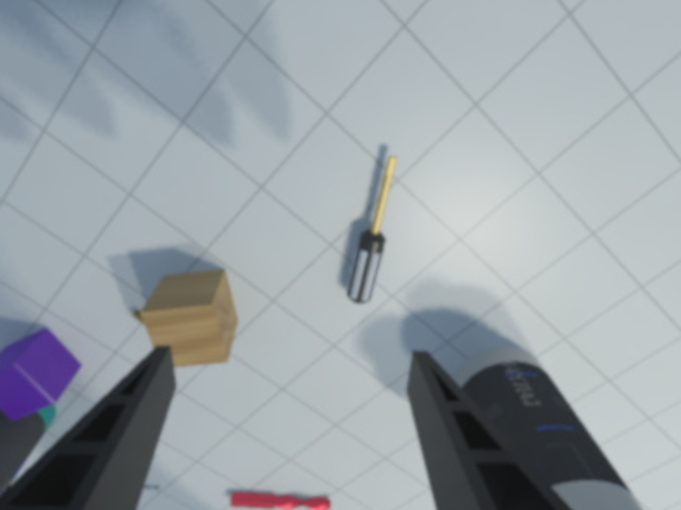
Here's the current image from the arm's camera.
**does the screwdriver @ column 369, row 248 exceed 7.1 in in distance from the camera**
yes

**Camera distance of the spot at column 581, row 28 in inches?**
8.6

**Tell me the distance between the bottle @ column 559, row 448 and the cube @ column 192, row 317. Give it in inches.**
8.1

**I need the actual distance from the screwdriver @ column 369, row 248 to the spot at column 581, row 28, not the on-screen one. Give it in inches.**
5.8

